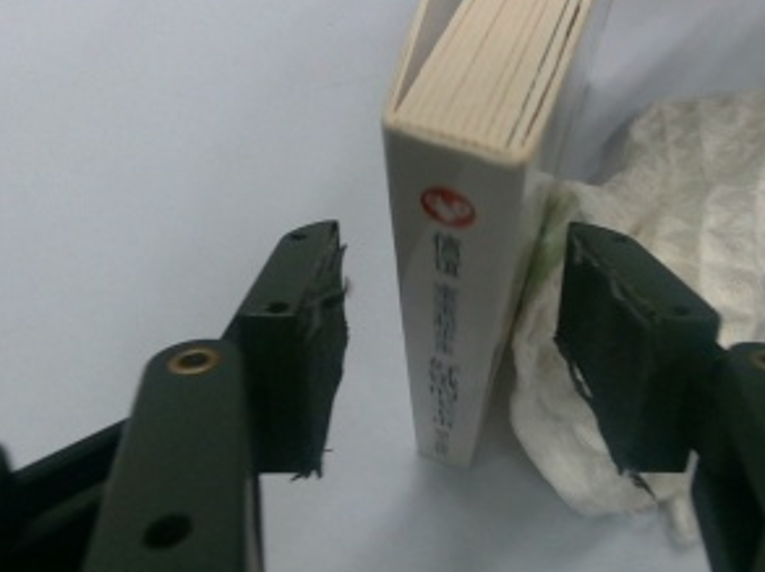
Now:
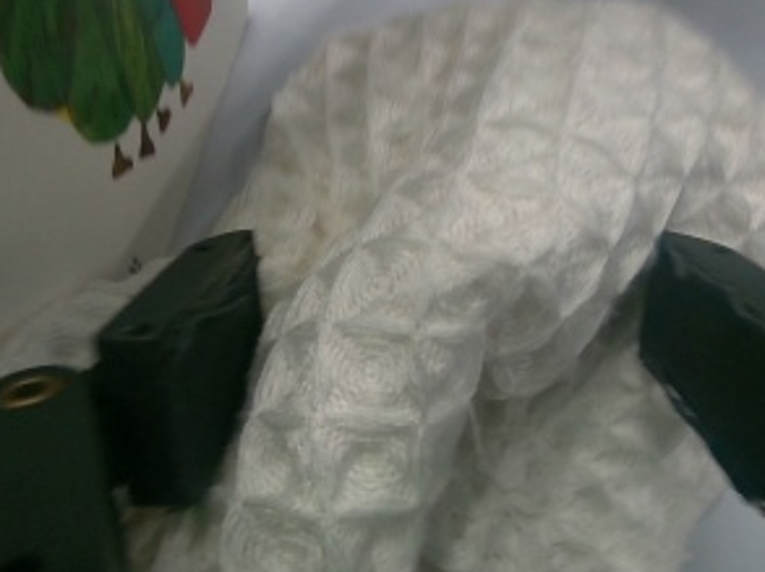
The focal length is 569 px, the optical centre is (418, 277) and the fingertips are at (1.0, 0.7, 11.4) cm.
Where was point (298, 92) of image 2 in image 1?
[643, 129]
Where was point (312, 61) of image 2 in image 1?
[656, 111]
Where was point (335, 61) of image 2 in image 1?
[669, 114]
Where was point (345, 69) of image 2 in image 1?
[676, 118]
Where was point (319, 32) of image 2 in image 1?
[635, 98]
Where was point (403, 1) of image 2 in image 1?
[693, 82]
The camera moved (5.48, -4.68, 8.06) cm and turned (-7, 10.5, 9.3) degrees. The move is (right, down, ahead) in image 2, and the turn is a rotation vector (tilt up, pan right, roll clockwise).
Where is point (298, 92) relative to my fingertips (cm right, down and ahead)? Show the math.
Same point in image 1: (643, 129)
Lens distortion: small
Corrected for the turn = (643, 129) rotated by (7, -10.5, -9.3) degrees = (505, 35)
Shift in x = 505 - 298 = 207 px
Pixels from centre = 505 - 418 = 87 px
Depth = (focal length * move right - pixels from centre * move ahead) / shift = (569 * 5.48 - 87 * 8.06) / 207 = (3118.12 - 701.22) / 207 = 2416.9 / 207 = 11.7 cm
Right of the camera = (x - centre x) * depth / focal length = (298 - 418) * 11.7 / 569 = -2.5 cm
Down from the camera = (y - centre y) * depth / focal length = (92 - 277) * 11.7 / 569 = -3.8 cm
Offset = (right, down, depth) - fingertips = (-2.5, -3.8, 11.7) - (1.0, 0.7, 11.4) = (-3.5, -4.5, 0.3) cm
If I closed now, would that point be between the fingertips? no
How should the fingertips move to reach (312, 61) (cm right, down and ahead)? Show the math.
Same point in image 1: (656, 111)
Lens distortion: small
Corrected for the turn = (656, 111) rotated by (7, -10.5, -9.3) degrees = (515, 15)
Shift in x = 515 - 312 = 203 px
Pixels from centre = 515 - 418 = 97 px
Depth = (focal length * move right - pixels from centre * move ahead) / shift = (569 * 5.48 - 97 * 8.06) / 203 = (3118.12 - 781.82) / 203 = 2336.3 / 203 = 11.5 cm
Right of the camera = (x - centre x) * depth / focal length = (312 - 418) * 11.5 / 569 = -2.1 cm
Down from the camera = (y - centre y) * depth / focal length = (61 - 277) * 11.5 / 569 = -4.4 cm
Offset = (right, down, depth) - fingertips = (-2.1, -4.4, 11.5) - (1.0, 0.7, 11.4) = (-3.1, -5.1, 0.1) cm
If I closed now, would that point be between the fingertips? no
